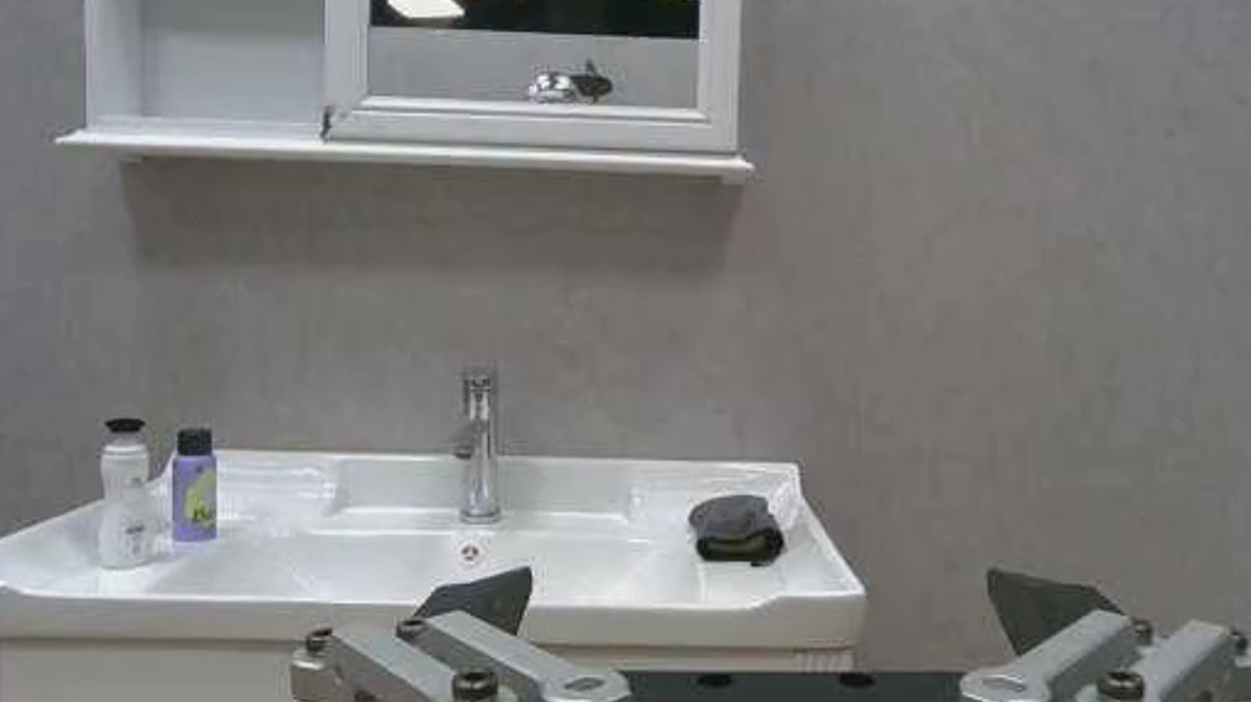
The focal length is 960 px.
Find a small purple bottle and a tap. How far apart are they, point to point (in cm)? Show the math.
Small purple bottle: pixel (193, 484), depth ≈ 103.4 cm
Tap: pixel (476, 442), depth ≈ 115.2 cm
Difference in the image plane ≈ 28.3 cm
Depth difference = 115.2 − 103.4 = 11.8 cm
Straight-line distance = √(difference in the image plane² + depth difference²) = √(28.3² + 11.8²) = 30.7 cm
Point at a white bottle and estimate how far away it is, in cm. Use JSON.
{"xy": [124, 493], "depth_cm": 92.3}
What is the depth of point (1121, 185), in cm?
125.3
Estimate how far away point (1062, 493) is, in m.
1.286
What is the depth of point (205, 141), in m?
1.075
